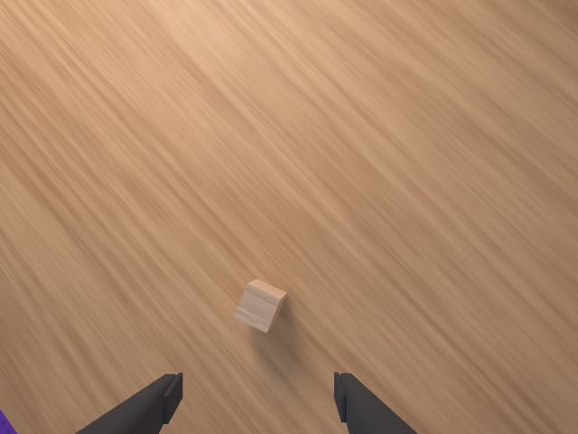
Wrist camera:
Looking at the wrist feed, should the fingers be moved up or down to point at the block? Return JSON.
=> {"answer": "up"}
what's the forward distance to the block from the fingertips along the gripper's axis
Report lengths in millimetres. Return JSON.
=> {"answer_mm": 75}
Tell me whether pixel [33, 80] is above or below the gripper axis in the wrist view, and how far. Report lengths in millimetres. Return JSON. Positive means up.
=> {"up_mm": 186}
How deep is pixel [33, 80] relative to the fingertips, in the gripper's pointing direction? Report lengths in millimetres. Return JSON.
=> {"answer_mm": 144}
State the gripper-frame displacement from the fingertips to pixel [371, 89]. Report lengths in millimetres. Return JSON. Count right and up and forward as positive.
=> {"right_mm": 73, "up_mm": 162, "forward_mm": 92}
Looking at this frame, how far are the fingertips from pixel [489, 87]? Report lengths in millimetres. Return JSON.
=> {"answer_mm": 230}
